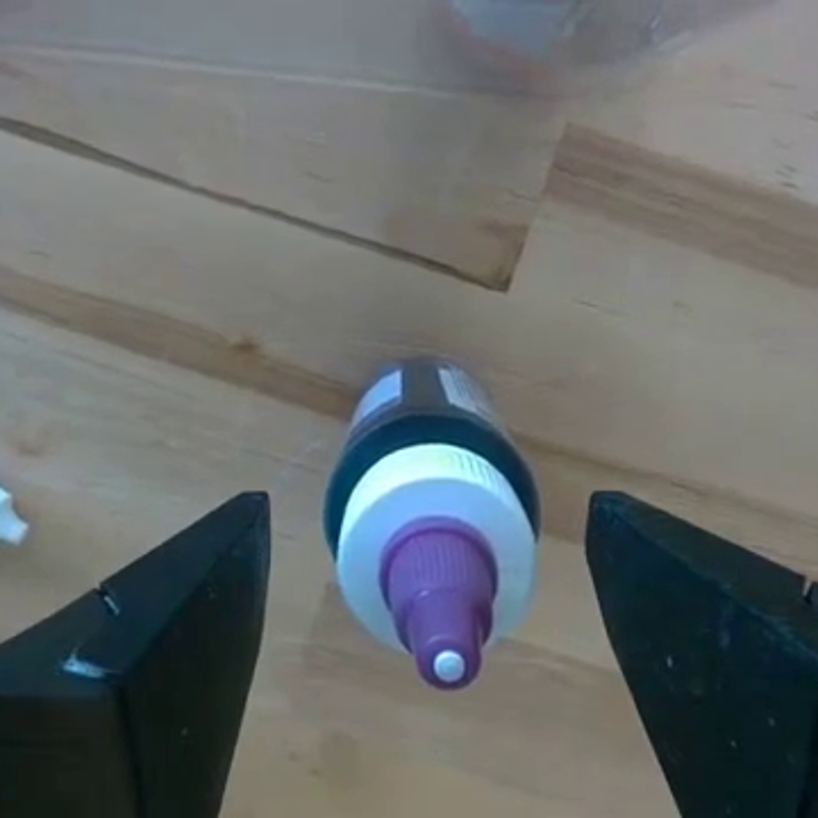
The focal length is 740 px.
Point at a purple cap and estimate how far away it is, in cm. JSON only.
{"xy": [437, 578], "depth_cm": 8.6}
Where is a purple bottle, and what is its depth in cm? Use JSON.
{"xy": [432, 523], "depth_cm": 9.4}
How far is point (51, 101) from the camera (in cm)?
18.4
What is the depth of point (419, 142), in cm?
18.1
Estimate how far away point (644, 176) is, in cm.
18.0
